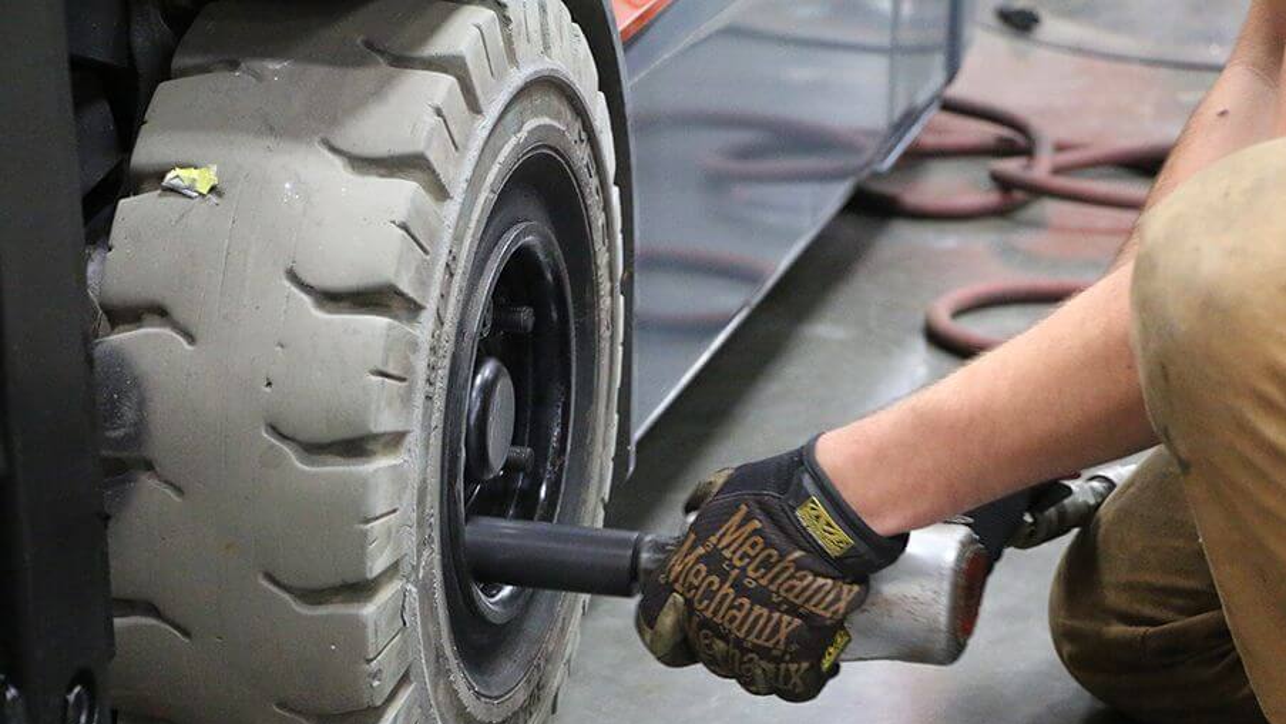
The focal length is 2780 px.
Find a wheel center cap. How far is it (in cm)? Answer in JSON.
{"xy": [489, 421], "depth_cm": 187.0}
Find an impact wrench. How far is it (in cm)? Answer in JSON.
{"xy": [880, 624], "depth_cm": 181.0}
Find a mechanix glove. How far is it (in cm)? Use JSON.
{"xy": [764, 577], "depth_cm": 178.9}
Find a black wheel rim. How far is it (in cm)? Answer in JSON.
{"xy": [516, 402], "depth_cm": 200.1}
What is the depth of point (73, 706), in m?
1.512
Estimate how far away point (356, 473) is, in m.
1.631
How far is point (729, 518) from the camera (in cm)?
181.0
